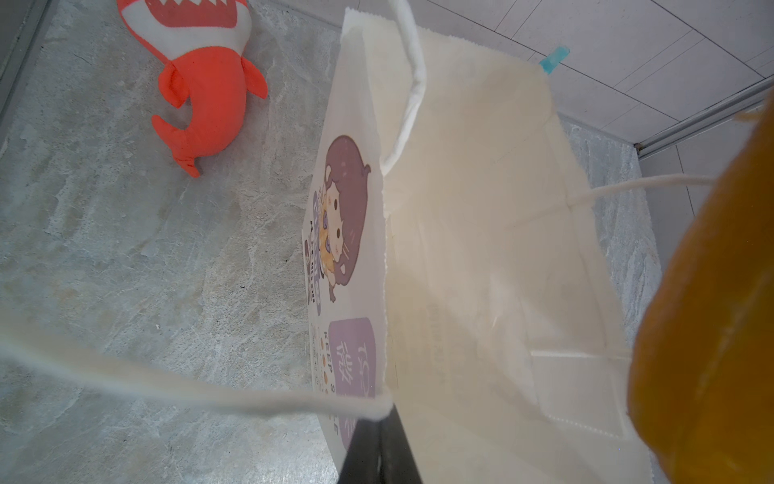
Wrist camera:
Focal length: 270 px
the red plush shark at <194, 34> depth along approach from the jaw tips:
29.0 cm
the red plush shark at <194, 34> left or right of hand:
Left
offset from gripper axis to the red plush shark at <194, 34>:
18.3 cm to the left, then 15.4 cm up
